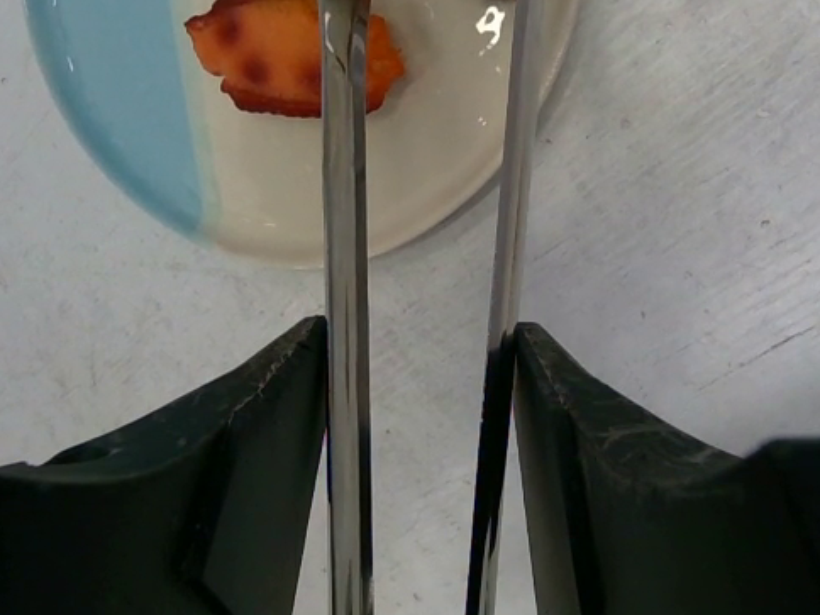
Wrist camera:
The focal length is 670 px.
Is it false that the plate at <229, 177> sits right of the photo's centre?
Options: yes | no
yes
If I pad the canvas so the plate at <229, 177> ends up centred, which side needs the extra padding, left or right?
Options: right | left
left
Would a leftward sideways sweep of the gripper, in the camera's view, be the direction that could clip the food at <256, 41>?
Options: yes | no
yes
